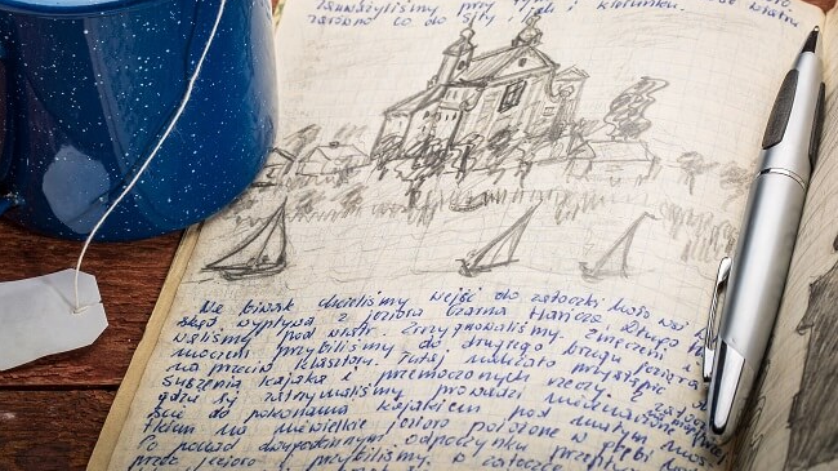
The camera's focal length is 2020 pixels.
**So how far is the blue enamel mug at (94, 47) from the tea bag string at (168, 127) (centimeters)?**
3.2 centimeters

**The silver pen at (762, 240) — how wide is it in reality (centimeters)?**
My estimate is 1.4 centimeters.

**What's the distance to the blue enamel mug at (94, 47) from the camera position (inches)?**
It's 18.8 inches away.

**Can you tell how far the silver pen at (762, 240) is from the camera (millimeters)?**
I'd estimate 496 millimeters.

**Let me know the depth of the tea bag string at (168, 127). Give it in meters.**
The camera is 0.500 meters from the tea bag string at (168, 127).

